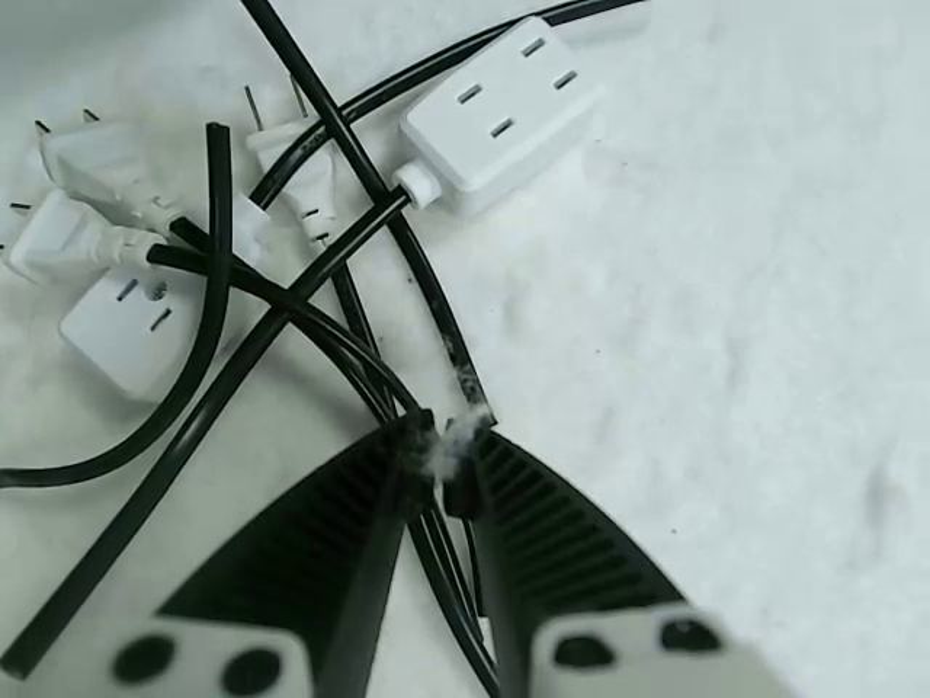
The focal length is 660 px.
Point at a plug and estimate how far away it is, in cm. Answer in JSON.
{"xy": [518, 102], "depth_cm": 16.5}
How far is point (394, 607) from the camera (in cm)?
16.9
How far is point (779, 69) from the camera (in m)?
0.188
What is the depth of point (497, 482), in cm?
11.8
